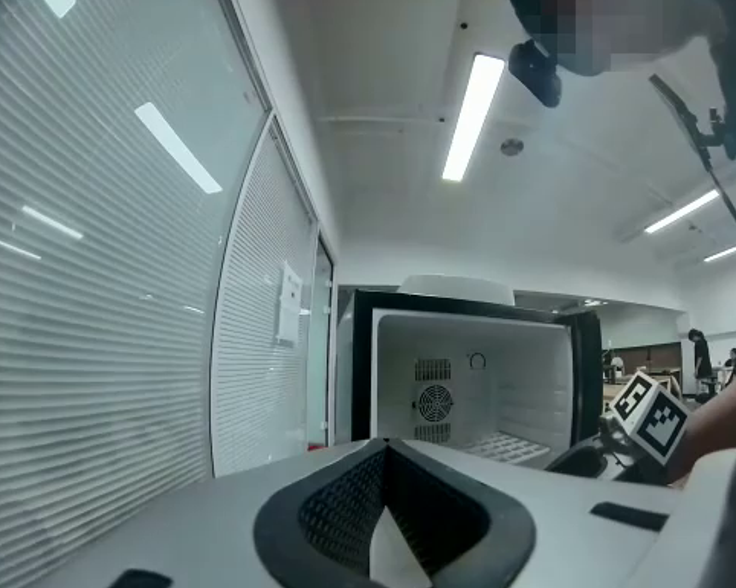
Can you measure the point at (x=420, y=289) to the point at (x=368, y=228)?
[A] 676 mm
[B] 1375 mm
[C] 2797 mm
[C] 2797 mm
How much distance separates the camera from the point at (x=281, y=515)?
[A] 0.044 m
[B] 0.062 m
[A] 0.044 m
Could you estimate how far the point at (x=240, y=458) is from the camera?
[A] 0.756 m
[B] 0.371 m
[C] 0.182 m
[A] 0.756 m
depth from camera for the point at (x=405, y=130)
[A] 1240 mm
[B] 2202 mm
[B] 2202 mm
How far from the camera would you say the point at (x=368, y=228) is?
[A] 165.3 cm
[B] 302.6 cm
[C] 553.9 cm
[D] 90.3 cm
[B] 302.6 cm
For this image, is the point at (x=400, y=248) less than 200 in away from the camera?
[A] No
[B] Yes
[B] Yes
